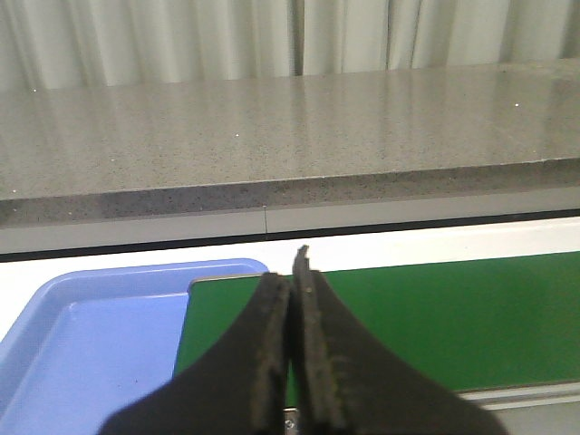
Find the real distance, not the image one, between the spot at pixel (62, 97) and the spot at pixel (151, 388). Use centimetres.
~86.9 cm.
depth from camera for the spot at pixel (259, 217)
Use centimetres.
~61.5 cm.
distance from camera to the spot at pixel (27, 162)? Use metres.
~0.681 m.
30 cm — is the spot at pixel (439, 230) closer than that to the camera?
No.
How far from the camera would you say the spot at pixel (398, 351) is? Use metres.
~0.351 m.
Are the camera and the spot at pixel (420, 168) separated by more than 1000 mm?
No.
